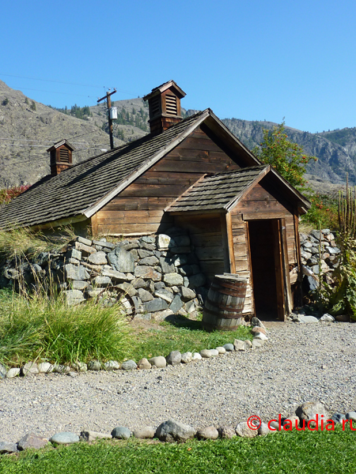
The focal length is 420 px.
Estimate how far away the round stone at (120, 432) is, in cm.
374.6
